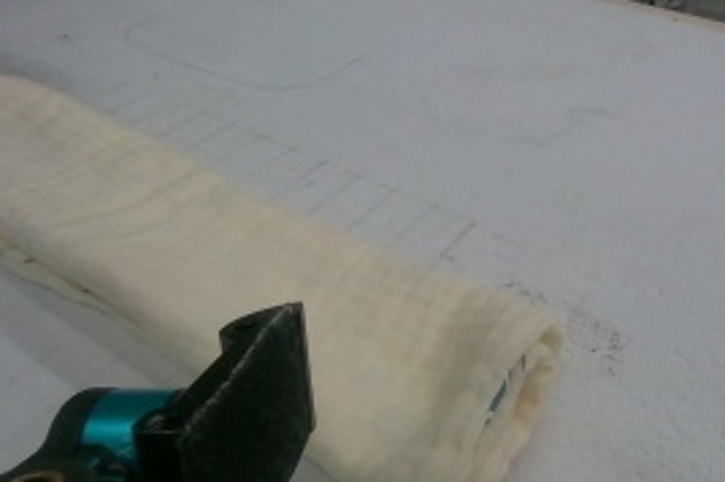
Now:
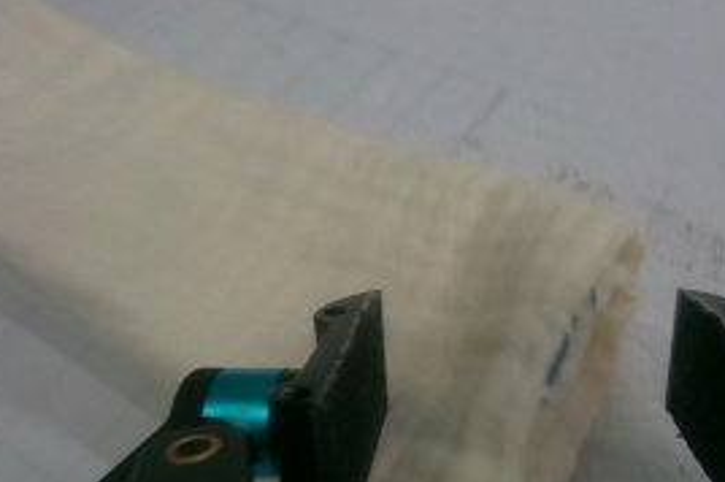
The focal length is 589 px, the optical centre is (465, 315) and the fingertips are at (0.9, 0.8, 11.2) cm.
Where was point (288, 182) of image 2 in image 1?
[326, 277]
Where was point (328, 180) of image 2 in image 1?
[354, 277]
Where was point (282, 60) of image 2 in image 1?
[311, 190]
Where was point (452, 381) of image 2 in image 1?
[427, 414]
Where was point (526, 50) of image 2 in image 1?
[490, 194]
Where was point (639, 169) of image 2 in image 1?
[565, 283]
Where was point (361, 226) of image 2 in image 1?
[375, 310]
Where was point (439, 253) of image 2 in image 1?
[427, 330]
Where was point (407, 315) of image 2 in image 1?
[403, 369]
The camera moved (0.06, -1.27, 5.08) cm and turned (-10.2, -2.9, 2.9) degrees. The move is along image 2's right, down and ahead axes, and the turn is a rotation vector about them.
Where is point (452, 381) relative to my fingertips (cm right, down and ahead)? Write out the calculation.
Match in image 1: (427, 414)
Lens distortion: small
Without the rotation = (427, 414) rotated by (10.2, 2.9, -2.9) degrees = (460, 309)
Disparity in y = 309 − 381 = -72 px
Pixels from centre = 309 − 315 = -6 px
Depth = (focal length × move down − pixels from centre × move ahead) / disparity = (589 × (-1.27) − (-6) × 5.08) / (-72) = (-748.03 − (-30.48)) / (-72) = -717.55 / (-72) = 10.0 cm
Right of the camera = (x − centre x) × depth / focal length = (452 − 465) × 10.0 / 589 = -0.2 cm
Down from the camera = (y − centre y) × depth / focal length = (381 − 315) × 10.0 / 589 = 1.1 cm
Offset = (right, down, depth) − fingertips = (-0.2, 1.1, 10.0) − (0.9, 0.8, 11.2) = (-1.1, 0.3, -1.2) cm
Is that point where the fingertips would close? yes
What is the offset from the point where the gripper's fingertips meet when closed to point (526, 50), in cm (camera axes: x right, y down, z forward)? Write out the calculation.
Match in image 1: (490, 194)
Lens distortion: small
Without the rotation = (490, 194) rotated by (10.2, 2.9, -2.9) degrees = (513, 77)
Disparity in y = 77 − 50 = 27 px
Pixels from centre = 77 − 315 = -238 px
Depth = (focal length × move down − pixels from centre × move ahead) / disparity = (589 × (-1.27) − (-238) × 5.08) / 27 = (-748.03 − (-1209.04)) / 27 = 461.01 / 27 = 17.1 cm
Right of the camera = (x − centre x) × depth / focal length = (526 − 465) × 17.1 / 589 = 1.8 cm
Down from the camera = (y − centre y) × depth / focal length = (50 − 315) × 17.1 / 589 = -7.7 cm
Offset = (right, down, depth) − fingertips = (1.8, -7.7, 17.1) − (0.9, 0.8, 11.2) = (0.9, -8.5, 5.9) cm
Is that point where the fingertips would close? no
